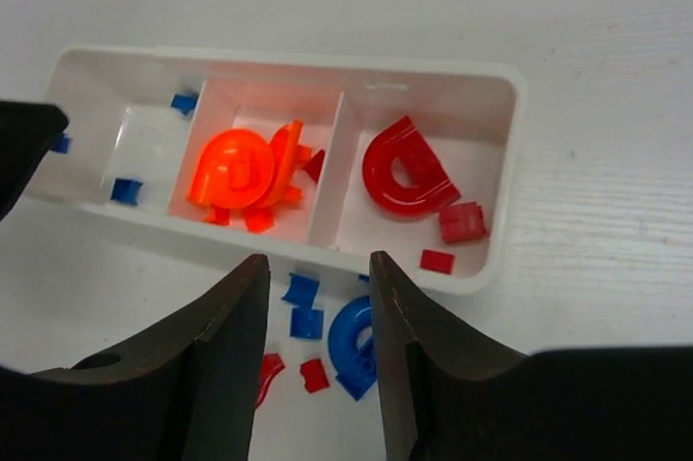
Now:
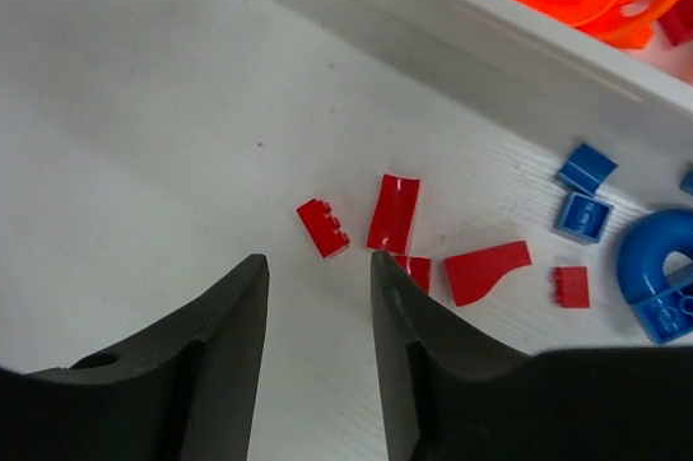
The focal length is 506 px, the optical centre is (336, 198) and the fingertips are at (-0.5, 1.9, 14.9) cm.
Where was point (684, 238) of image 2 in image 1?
[363, 318]
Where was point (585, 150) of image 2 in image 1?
[295, 279]
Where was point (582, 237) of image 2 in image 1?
[311, 337]
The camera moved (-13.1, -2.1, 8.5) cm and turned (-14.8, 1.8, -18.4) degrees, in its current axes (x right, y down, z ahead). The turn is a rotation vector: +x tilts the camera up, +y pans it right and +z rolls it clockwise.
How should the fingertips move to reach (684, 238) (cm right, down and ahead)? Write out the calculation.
Same point in image 1: (363, 318)
Lens distortion: small
Without the rotation = (363, 318) rotated by (14.8, -1.8, 18.4) degrees = (329, 187)
Shift in x = 329 - 684 = -355 px
Pixels from centre = 329 - 336 = -7 px
Depth = (focal length × move right - pixels from centre × move ahead) / shift = (506 × (-13.1) - (-7) × 8.5) / (-355) = (-6628.6 - (-59.5)) / (-355) = -6569.1 / (-355) = 18.5 cm
Right of the camera ≈ 13.0 cm
Down from the camera ≈ 1.5 cm
Offset = (right, down, depth) - fingertips = (13.0, 1.5, 18.5) - (-0.5, 1.9, 14.9) = (13.5, -0.4, 3.6) cm
Between the fingers? no
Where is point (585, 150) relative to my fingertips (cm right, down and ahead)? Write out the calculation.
Same point in image 1: (295, 279)
Lens distortion: small
Without the rotation = (295, 279) rotated by (14.8, -1.8, 18.4) degrees = (277, 130)
Shift in x = 277 - 585 = -308 px
Pixels from centre = 277 - 336 = -59 px
Depth = (focal length × move right - pixels from centre × move ahead) / shift = (506 × (-13.1) - (-59) × 8.5) / (-308) = (-6628.6 - (-501.5)) / (-308) = -6127.1 / (-308) = 19.9 cm
Right of the camera = (x - centre x) × depth / focal length = (585 - 336) × 19.9 / 506 = 9.8 cm
Down from the camera = (y - centre y) × depth / focal length = (150 - 198) × 19.9 / 506 = -1.9 cm
Offset = (right, down, depth) - fingertips = (9.8, -1.9, 19.9) - (-0.5, 1.9, 14.9) = (10.3, -3.8, 5.0) cm
Between the fingers? no
